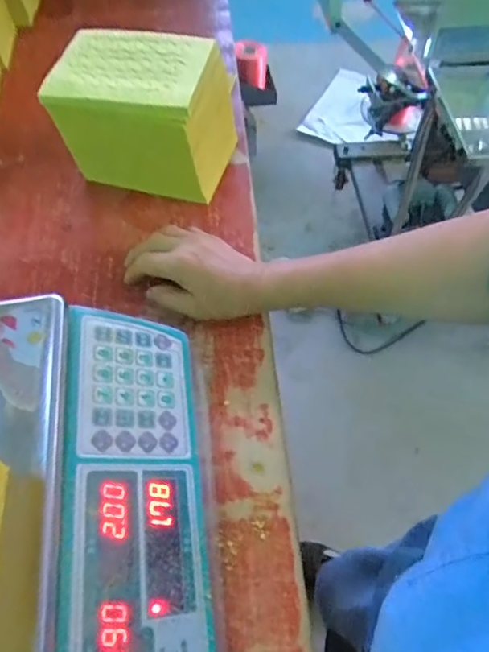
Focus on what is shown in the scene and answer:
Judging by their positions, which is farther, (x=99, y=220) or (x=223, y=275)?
(x=99, y=220)

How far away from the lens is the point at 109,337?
394 mm

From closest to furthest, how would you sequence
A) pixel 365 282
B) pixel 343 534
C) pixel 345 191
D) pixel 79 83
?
pixel 365 282 → pixel 79 83 → pixel 343 534 → pixel 345 191

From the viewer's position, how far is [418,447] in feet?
4.087

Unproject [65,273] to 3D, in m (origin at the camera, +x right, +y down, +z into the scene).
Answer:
(-0.192, -0.056, 0.514)

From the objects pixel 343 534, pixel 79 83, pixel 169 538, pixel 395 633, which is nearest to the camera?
pixel 395 633

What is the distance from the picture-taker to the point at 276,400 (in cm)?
44.2

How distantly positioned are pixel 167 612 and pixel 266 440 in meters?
0.154

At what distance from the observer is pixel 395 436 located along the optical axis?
4.106ft

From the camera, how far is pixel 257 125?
1870 millimetres

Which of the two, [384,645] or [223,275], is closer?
[384,645]

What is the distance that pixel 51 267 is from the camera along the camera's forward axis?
518mm

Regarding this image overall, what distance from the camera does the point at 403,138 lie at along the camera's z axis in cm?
160.8

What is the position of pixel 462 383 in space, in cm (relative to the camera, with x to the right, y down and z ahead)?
(55.6, 14.7, 122.6)

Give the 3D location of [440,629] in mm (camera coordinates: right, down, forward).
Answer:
(91, 141, 223)

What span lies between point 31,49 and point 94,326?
0.552 meters

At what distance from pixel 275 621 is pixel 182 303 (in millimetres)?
275

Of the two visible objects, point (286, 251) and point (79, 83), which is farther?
point (286, 251)

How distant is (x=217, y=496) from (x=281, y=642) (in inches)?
4.40

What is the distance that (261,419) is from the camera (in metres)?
0.429

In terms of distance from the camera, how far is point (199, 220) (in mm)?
546

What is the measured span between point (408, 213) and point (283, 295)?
857 mm

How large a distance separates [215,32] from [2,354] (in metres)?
0.624
